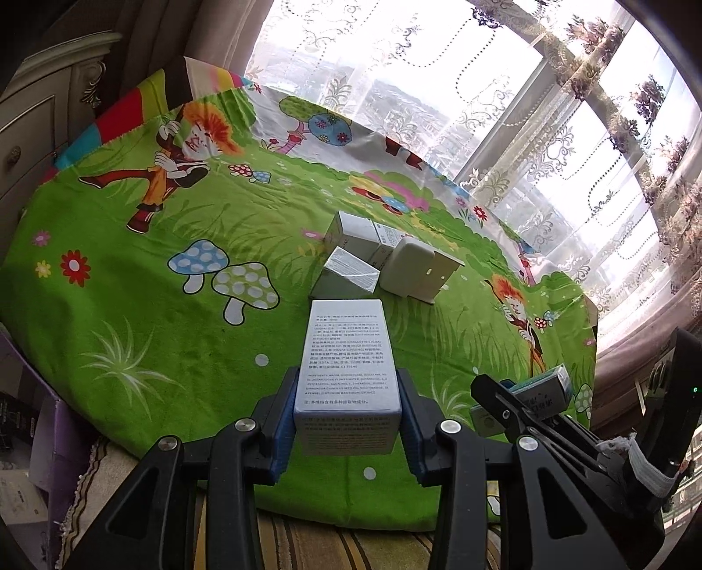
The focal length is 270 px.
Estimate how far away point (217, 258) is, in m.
0.22
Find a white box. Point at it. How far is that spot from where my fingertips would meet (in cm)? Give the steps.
Where the fingertips would meet: pixel (345, 373), depth ≈ 13.1 cm
White box: pixel (347, 400), depth ≈ 9.6 cm
Ahead = object depth - fingertip depth = 9.6 - 13.1 = -3.5 cm
Right of the fingertips ≈ 0.1 cm
Down from the fingertips ≈ 0.2 cm
Straight-line distance = √(ahead² + right² + down²) = √((-3.5)² + 0.1² + 0.2²) = 3.5 cm
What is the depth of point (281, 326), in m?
0.21
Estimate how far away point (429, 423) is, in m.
0.08
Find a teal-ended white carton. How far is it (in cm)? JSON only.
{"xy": [547, 394], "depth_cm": 11.9}
